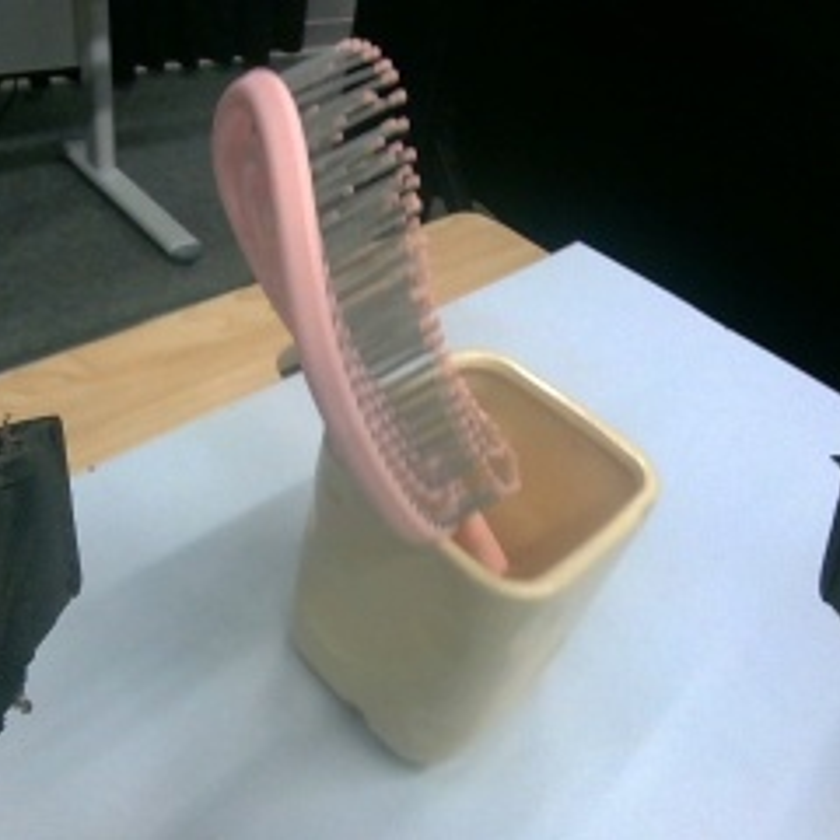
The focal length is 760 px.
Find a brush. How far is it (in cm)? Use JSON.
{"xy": [313, 155], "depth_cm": 13.5}
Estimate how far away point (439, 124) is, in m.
1.415
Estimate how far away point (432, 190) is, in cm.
150.2
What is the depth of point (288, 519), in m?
0.328
